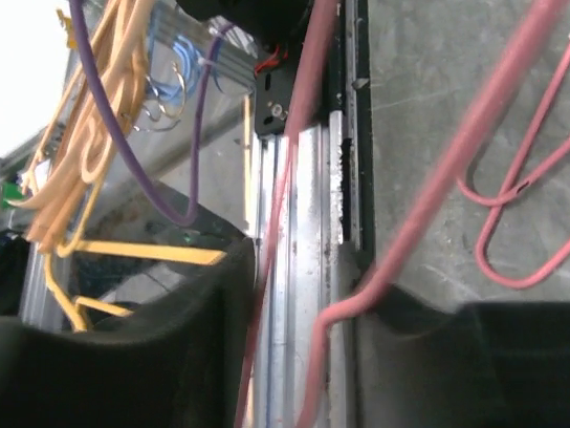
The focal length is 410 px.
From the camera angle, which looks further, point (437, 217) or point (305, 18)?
point (305, 18)

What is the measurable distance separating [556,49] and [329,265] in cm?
17.7

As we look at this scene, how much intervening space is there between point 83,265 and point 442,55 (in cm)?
48.7

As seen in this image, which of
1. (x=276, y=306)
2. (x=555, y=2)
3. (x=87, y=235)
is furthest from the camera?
(x=87, y=235)

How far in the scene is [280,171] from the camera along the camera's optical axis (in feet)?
1.038

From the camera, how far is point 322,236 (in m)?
0.279

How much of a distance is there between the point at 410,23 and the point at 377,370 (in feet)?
0.833

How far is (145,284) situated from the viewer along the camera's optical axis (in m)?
0.426

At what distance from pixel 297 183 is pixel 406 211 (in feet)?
0.299

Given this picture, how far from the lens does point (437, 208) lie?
0.226 metres

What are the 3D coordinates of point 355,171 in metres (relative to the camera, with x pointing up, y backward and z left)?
(0.029, -0.275, -0.048)

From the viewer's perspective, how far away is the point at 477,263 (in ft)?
0.676

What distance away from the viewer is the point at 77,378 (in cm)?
4.6

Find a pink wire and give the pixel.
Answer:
[474, 126]

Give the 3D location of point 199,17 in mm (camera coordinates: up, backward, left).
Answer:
(133, -277, 58)

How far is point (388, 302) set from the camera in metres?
0.086

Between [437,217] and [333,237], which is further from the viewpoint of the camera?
[333,237]

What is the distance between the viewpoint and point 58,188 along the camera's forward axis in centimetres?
49.8
